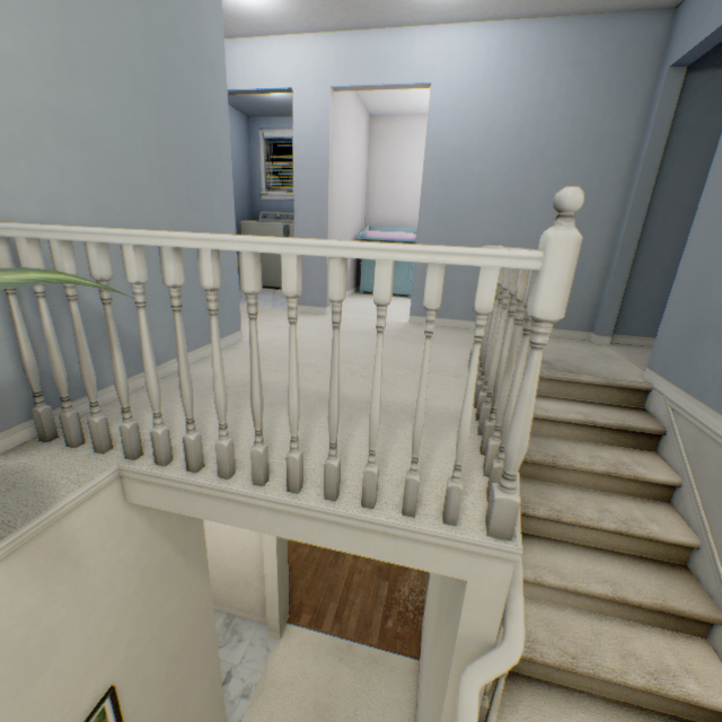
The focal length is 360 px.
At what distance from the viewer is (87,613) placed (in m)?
1.27

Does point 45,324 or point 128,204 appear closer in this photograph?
point 45,324

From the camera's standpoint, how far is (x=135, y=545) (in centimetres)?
145

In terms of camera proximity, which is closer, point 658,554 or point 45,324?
point 45,324

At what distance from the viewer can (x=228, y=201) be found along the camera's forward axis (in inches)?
98.7

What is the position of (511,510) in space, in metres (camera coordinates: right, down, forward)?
(0.43, 0.43, 1.03)

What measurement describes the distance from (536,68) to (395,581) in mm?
4957

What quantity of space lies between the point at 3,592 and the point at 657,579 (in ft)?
8.59

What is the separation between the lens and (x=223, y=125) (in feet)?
7.75

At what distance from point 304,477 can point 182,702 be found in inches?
66.1

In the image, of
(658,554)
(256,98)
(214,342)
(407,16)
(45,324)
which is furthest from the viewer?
(256,98)

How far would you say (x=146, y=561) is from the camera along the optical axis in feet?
4.99

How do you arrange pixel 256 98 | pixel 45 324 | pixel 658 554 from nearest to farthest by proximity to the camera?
pixel 45 324, pixel 658 554, pixel 256 98

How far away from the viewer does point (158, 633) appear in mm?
1651

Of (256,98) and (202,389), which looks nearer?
(202,389)

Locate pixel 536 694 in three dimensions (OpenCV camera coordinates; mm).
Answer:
(783, 1488, 1611)

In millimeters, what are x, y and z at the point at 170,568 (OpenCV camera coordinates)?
(-886, 965, 1683)

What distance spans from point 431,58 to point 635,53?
154 centimetres

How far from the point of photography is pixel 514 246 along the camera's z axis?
3334mm

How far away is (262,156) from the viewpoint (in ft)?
18.9

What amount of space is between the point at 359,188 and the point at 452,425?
175 inches

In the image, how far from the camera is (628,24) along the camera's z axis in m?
2.71

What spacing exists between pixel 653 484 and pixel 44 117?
3.34 m
